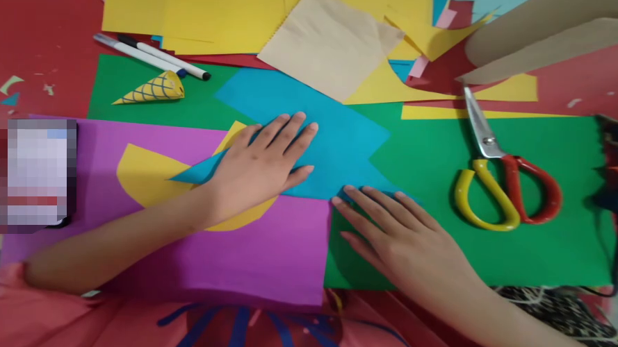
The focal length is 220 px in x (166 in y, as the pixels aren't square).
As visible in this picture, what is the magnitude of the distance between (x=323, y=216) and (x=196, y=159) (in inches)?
6.84

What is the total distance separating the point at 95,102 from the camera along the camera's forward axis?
204mm

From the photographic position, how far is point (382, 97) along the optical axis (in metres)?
0.271

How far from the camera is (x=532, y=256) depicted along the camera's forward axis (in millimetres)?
594

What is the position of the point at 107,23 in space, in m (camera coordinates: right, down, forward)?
(-0.237, -0.236, 0.184)

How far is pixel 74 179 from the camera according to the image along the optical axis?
0.219m

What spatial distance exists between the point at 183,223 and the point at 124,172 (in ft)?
0.405

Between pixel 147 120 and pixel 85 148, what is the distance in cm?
8.7

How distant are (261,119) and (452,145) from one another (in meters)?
0.236

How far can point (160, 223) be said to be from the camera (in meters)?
0.179

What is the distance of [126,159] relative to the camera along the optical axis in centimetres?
21.9

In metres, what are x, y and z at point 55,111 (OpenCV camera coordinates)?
(-0.305, -0.096, 0.194)

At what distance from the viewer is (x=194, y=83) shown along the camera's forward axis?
0.736 ft

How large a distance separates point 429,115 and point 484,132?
0.208ft

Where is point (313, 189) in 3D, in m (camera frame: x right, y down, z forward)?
(0.002, 0.024, 0.271)

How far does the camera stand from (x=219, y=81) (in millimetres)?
230

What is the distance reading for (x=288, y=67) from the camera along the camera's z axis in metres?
0.235

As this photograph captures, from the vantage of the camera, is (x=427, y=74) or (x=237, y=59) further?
(x=427, y=74)

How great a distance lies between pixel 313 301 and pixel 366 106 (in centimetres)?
29.9
